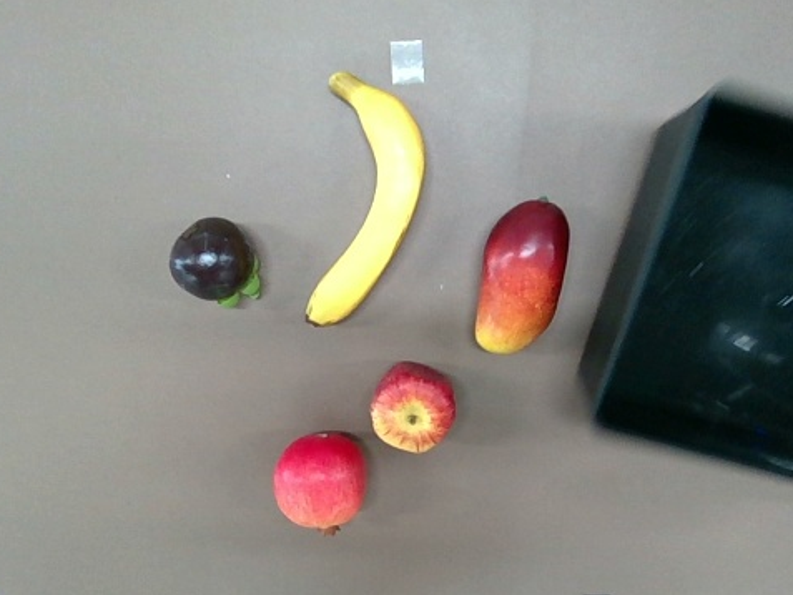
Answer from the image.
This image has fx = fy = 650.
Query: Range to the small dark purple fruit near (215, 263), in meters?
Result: 0.473 meters
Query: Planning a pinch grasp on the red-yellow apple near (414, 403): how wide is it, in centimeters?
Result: 6.6 centimeters
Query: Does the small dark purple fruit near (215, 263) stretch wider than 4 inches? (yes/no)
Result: no
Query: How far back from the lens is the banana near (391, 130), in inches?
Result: 18.3 inches
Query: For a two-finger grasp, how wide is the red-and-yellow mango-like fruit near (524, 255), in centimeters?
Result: 5.9 centimeters
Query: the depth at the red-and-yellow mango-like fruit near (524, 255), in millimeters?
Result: 467 millimeters
